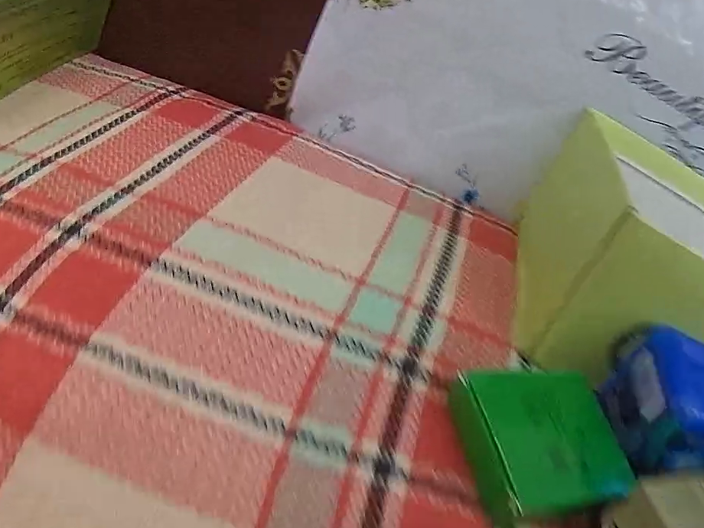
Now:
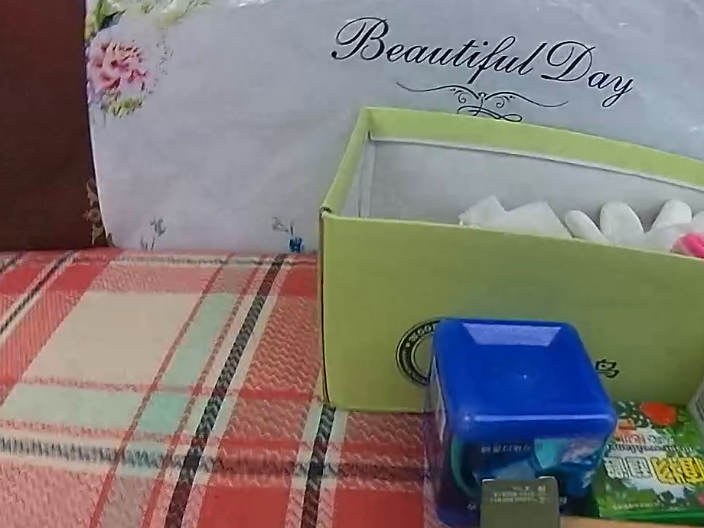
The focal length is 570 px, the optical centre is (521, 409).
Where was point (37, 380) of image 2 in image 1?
[227, 225]
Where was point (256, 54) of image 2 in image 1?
[524, 19]
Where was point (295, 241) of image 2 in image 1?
[471, 193]
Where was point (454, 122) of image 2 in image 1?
[655, 156]
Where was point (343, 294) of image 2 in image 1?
[606, 279]
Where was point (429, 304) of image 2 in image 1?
[662, 314]
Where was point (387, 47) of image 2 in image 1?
[634, 70]
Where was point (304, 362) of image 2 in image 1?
[499, 312]
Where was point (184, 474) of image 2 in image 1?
[403, 376]
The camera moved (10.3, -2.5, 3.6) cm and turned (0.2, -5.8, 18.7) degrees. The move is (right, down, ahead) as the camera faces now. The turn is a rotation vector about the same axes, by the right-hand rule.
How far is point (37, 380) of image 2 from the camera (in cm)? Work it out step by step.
In image 1: (227, 225)
Lens distortion: too large to triangulate
Depth by eye ≈ 20.0 cm
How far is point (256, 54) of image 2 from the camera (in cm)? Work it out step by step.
In image 1: (524, 19)
Lens distortion: too large to triangulate
Depth by eye ≈ 24.7 cm
